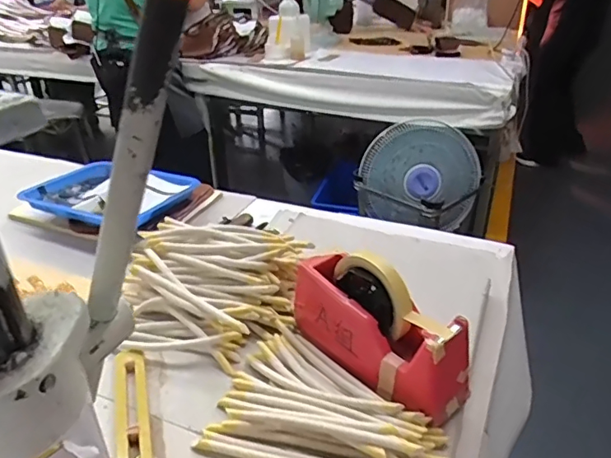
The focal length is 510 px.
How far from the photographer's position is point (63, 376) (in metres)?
0.210

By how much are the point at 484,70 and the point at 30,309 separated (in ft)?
6.449

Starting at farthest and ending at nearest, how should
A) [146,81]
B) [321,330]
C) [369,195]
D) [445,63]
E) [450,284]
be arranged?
[445,63] → [369,195] → [450,284] → [321,330] → [146,81]

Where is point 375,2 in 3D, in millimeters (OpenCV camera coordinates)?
(340, -1106, 2519)

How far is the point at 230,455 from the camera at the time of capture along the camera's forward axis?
465 mm

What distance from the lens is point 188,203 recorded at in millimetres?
980

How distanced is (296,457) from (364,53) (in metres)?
2.025

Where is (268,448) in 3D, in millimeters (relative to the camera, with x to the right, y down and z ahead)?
(-34, 198, 464)

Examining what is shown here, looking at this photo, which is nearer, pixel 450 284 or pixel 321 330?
pixel 321 330

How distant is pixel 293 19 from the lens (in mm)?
1948

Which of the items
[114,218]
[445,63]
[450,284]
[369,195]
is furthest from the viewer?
[445,63]

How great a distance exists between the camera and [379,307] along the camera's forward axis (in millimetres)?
521

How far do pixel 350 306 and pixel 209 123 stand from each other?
5.563 feet

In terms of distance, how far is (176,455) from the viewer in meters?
0.473

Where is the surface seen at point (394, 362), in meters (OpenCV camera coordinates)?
(0.085, 0.129, 0.497)

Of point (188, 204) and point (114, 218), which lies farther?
point (188, 204)

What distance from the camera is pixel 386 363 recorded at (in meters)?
0.498

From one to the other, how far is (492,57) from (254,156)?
52.76 inches

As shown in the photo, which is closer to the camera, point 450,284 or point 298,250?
point 298,250

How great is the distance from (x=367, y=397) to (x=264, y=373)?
0.374ft

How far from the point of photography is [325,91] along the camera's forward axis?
1896 mm

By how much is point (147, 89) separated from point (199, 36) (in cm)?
196.0

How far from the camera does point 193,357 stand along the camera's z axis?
57.5cm
